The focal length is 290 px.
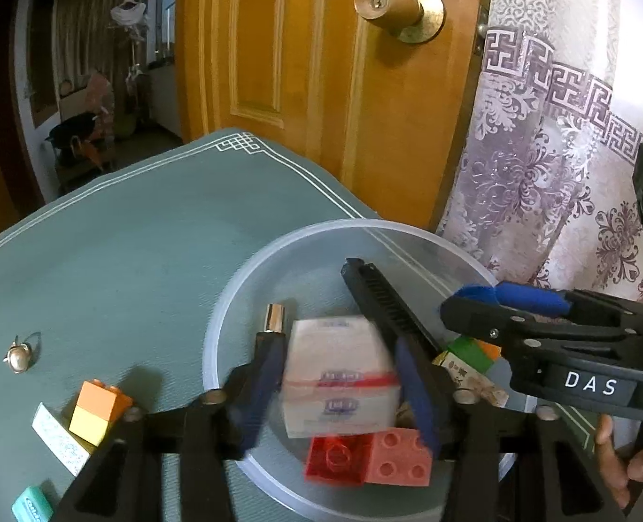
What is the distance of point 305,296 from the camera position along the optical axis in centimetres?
22.5

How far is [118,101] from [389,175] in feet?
13.565

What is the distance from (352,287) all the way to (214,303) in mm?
113

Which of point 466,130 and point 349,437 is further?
point 466,130

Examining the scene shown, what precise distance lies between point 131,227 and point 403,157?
332 mm

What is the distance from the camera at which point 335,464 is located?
12.3cm

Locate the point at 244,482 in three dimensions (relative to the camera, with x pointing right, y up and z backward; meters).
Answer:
(-0.048, -0.132, -0.130)

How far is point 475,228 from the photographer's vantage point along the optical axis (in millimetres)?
250

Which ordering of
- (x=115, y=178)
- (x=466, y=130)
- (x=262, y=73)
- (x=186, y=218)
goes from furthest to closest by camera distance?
1. (x=262, y=73)
2. (x=115, y=178)
3. (x=186, y=218)
4. (x=466, y=130)

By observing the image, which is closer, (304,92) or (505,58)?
(505,58)

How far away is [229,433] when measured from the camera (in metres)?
0.066

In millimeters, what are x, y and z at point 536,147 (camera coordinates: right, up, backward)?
(219, 119, -218)

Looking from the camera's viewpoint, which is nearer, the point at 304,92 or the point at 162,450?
the point at 162,450

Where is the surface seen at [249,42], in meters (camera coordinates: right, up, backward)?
(-0.136, 0.396, -0.402)

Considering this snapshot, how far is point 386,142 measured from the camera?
0.325 meters

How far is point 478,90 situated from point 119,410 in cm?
37.9

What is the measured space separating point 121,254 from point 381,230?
26.5cm

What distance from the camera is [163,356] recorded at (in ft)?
0.605

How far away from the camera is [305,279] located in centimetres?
23.0

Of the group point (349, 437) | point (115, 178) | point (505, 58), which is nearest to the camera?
point (349, 437)

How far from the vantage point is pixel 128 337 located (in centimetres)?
19.0

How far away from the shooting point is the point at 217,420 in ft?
0.222

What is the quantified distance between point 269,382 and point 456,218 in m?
0.250
